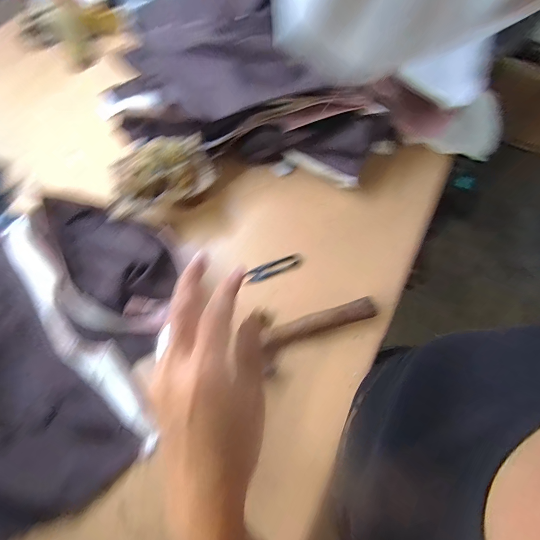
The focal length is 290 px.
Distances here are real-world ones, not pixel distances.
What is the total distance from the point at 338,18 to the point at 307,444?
635 mm

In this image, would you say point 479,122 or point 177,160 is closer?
point 177,160

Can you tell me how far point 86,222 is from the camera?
1.780 ft

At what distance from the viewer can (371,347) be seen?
451 mm

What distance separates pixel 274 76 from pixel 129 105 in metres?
0.255

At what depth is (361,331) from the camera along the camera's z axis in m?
0.452

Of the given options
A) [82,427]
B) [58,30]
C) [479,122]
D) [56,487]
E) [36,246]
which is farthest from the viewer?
[58,30]

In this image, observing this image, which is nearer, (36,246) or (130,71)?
(36,246)

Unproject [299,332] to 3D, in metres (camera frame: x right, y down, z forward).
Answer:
(0.045, 0.096, 0.443)

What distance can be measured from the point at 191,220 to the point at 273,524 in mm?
484

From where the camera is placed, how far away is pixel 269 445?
39.9 cm

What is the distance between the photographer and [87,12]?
704mm

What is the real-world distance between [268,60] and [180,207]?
29.2 cm

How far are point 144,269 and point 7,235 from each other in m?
0.255

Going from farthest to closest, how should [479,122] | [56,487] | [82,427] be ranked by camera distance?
[479,122] → [82,427] → [56,487]

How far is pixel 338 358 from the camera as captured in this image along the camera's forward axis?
449 mm

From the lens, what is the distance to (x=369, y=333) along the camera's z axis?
1.483 ft

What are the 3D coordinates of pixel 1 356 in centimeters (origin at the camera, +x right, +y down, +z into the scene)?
(-38.5, 12.4, 41.3)

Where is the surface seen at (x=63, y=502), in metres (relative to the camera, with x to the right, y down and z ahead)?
(-0.268, 0.301, 0.372)

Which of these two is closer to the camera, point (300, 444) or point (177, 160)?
point (300, 444)

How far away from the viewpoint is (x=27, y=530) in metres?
0.350

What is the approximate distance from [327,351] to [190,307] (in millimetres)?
326

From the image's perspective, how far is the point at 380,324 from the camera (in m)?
0.454
